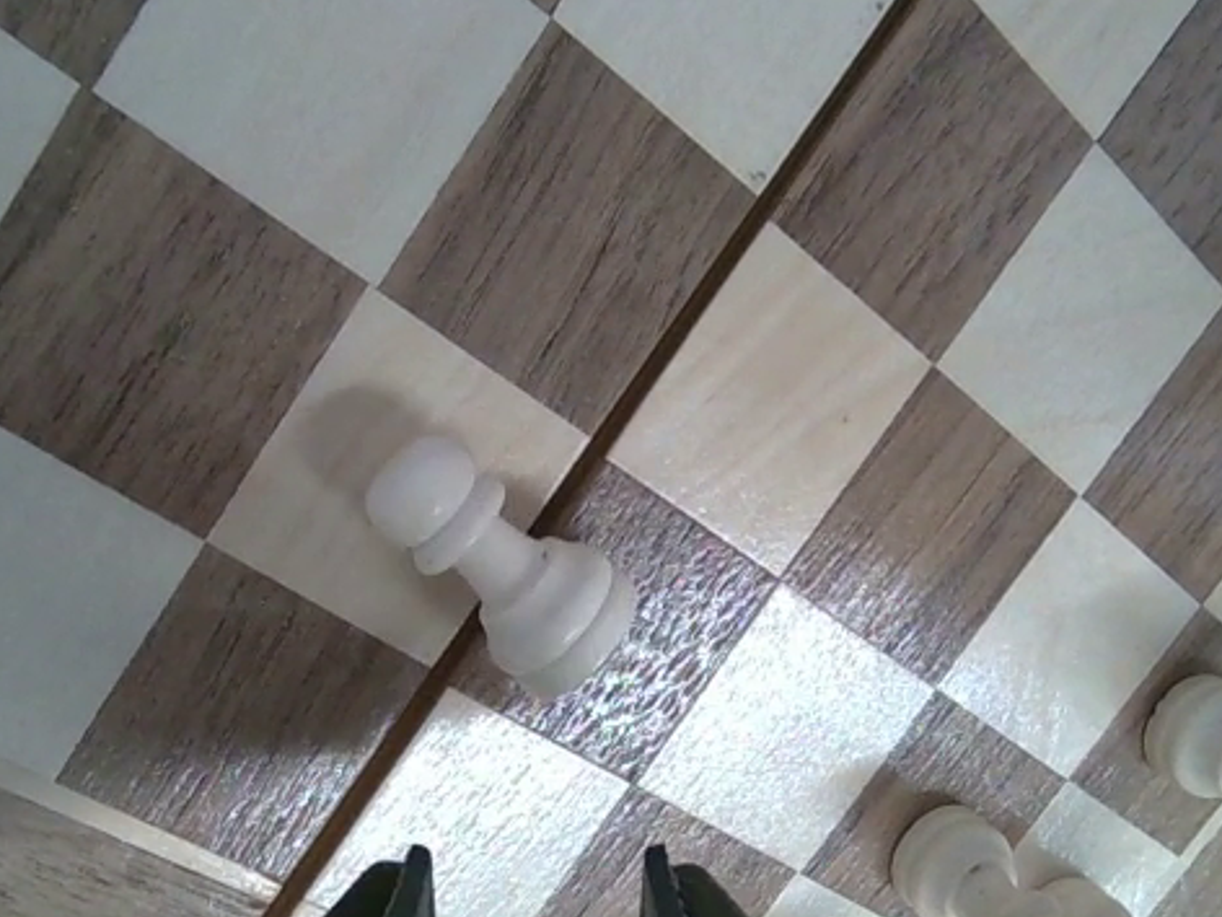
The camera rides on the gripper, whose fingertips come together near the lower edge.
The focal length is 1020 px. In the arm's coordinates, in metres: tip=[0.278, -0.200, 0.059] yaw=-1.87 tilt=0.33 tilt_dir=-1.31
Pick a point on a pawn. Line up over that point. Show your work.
Pawn: at (557, 607)
Where the gripper would land: (484, 787)
Offset right in the image ≈ 0.006 m
Offset up in the image ≈ 0.024 m
Image right, in the arm's axes = (cos(yaw), sin(yaw)) = (cos(-1.87), sin(-1.87)) = (-0.295, -0.956)
Image up, in the arm's axes = (-sin(yaw), cos(yaw)) = (0.956, -0.295)
Move = offset right × image right + offset up × image up = 0.006 × (-0.295, -0.956) + 0.024 × (0.956, -0.295) = (0.021, -0.013) m
Goal = tip + move = (0.278, -0.200) + (0.021, -0.013) = (0.299, -0.213) m
Length of the move = √(0.021² + (-0.013)²) = 0.025 m
Lined up already (within 0.02 m)? 0.025 ≥ 0.02, so no
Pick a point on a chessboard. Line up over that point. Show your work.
Chessboard: at (855, 283)
Where the gripper would land: (484, 787)
Offset right in the image ≈ 0.042 m
Offset up in the image ≈ 0.057 m
Image right, in the arm's axes = (cos(yaw), sin(yaw)) = (cos(-1.87), sin(-1.87)) = (-0.295, -0.956)
Image up, in the arm's axes = (-sin(yaw), cos(yaw)) = (0.956, -0.295)
Move = offset right × image right + offset up × image up = 0.042 × (-0.295, -0.956) + 0.057 × (0.956, -0.295) = (0.042, -0.057) m
Goal = tip + move = (0.278, -0.200) + (0.042, -0.057) = (0.320, -0.257) m
Length of the move = √(0.042² + (-0.057)²) = 0.071 m
Lined up already (within 0.02 m)? 0.071 ≥ 0.02, so no
